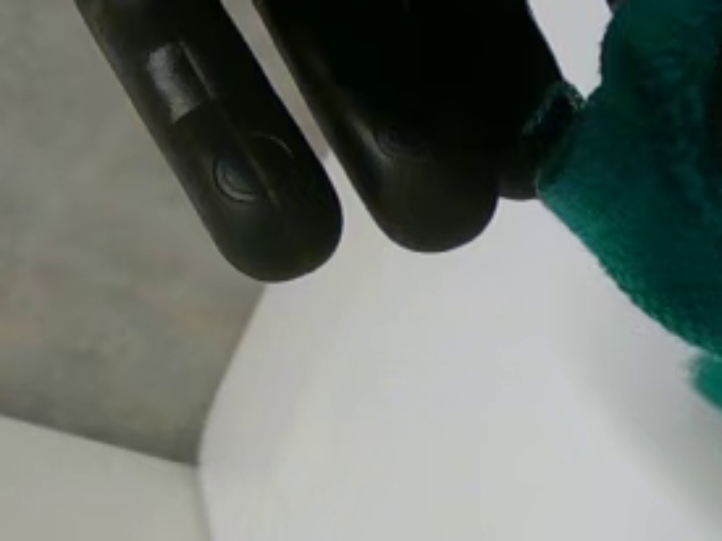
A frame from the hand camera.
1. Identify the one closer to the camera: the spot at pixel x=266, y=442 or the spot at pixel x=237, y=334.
The spot at pixel x=266, y=442.
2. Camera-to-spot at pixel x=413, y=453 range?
15in.
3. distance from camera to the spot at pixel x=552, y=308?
13in.
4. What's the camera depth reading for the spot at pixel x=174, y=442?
27in.
